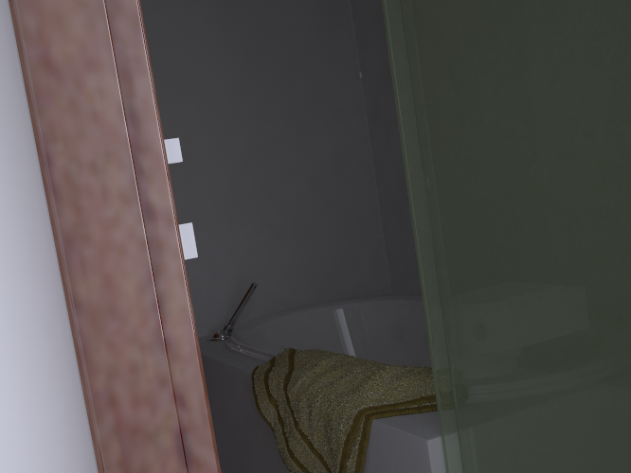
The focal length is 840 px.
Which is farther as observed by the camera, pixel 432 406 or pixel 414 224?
pixel 432 406

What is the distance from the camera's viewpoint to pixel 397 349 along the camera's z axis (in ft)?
11.2

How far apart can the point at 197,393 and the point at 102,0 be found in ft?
0.88

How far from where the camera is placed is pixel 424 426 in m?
1.88

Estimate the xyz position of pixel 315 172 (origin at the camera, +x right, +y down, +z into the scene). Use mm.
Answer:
(-3, -275, 3650)

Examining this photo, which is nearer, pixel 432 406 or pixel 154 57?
pixel 432 406

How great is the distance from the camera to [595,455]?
144cm

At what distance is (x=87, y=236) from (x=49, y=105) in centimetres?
9

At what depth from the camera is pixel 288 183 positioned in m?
3.59

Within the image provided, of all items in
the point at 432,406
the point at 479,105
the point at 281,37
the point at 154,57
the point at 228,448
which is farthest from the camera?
the point at 281,37

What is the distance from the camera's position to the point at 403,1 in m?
1.70

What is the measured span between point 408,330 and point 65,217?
290cm

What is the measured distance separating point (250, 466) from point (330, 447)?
724 mm

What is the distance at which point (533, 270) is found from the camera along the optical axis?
1497mm

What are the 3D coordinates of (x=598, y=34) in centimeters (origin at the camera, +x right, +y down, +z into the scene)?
(42, -30, 129)

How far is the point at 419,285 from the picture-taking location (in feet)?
11.9

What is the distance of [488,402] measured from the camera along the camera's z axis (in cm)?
168

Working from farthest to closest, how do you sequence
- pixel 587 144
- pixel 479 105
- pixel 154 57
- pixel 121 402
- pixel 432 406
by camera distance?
pixel 154 57
pixel 432 406
pixel 479 105
pixel 587 144
pixel 121 402

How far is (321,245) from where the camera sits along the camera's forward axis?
367 cm

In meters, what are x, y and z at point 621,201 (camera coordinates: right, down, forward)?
(0.46, -0.05, 1.30)

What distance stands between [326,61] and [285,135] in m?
0.38

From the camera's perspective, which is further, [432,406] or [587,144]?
[432,406]

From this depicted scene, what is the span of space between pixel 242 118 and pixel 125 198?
2.99 meters
